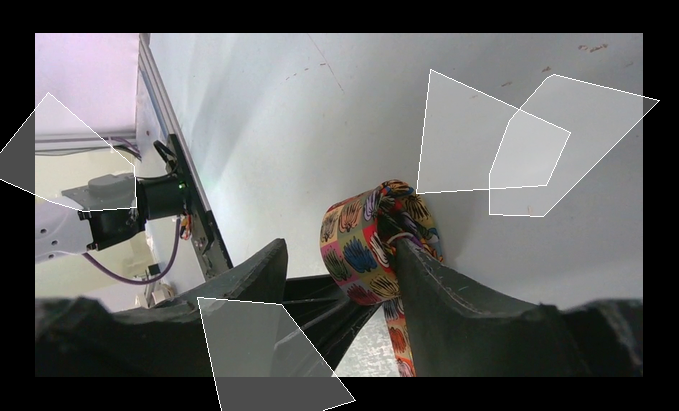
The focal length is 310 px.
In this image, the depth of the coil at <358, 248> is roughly 15 cm.
